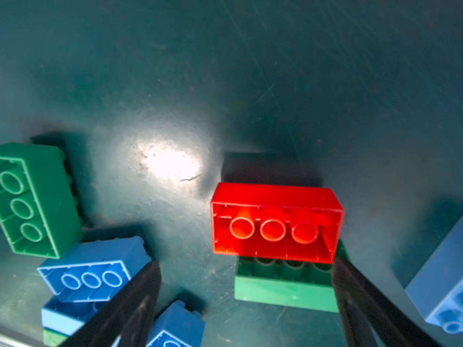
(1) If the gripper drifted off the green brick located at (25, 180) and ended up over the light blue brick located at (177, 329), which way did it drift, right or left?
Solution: right
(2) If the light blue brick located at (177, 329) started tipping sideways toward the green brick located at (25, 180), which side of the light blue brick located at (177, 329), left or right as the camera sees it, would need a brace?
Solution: left
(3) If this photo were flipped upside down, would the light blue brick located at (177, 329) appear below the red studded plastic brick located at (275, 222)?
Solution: no
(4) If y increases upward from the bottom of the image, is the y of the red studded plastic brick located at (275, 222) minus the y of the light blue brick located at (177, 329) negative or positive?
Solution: positive
